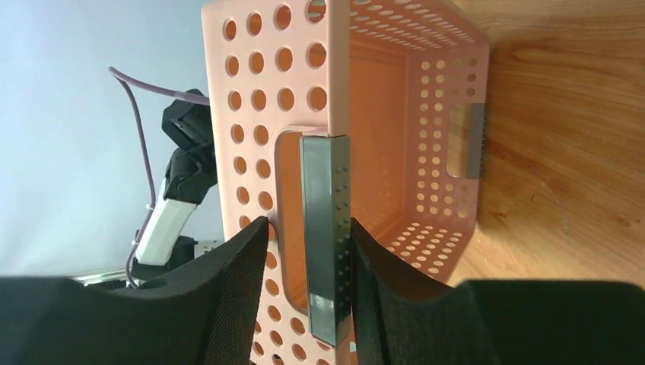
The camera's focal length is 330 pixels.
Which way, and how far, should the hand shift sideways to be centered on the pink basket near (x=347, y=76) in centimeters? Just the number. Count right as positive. 1.6
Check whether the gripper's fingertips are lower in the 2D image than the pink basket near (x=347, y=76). yes
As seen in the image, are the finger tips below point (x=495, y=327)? no
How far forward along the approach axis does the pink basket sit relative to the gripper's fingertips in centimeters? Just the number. 1.8
